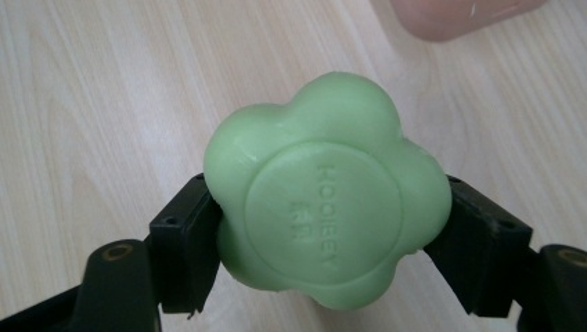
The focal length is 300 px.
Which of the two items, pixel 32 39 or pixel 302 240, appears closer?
pixel 302 240

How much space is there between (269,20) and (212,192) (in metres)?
0.119

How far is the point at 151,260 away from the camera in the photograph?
66mm

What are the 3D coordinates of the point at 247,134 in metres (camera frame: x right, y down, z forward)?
(-0.011, -0.007, 0.069)

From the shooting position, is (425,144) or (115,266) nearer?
(115,266)

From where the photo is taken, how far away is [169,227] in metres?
0.065

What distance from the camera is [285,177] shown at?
6.7 centimetres

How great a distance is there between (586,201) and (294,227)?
156 millimetres

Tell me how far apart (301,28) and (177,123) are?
81 mm

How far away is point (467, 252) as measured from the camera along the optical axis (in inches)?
2.92

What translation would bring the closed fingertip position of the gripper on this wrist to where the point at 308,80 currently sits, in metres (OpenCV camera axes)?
(-0.001, -0.050, 0.042)

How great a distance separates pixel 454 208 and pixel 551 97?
120 millimetres

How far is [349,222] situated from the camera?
6.9 centimetres

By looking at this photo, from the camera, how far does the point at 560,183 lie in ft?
0.471

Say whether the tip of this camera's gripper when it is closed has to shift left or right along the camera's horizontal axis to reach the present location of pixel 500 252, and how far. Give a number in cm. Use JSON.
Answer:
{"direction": "right", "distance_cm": 3.7}

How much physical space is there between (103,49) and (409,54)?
0.532ft

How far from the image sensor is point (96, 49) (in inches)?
6.34

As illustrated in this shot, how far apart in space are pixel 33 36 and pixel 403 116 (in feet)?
0.663

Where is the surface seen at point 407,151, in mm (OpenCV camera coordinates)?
(27, -3, 71)

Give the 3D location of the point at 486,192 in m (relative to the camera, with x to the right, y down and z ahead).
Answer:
(0.093, 0.013, 0.144)

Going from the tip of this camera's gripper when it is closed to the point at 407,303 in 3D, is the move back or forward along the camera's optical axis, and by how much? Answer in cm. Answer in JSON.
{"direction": "forward", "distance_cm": 2.7}

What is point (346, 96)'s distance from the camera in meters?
0.066

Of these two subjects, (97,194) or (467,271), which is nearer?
(467,271)

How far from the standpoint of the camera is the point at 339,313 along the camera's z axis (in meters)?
0.141

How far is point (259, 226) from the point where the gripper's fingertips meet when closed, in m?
0.045
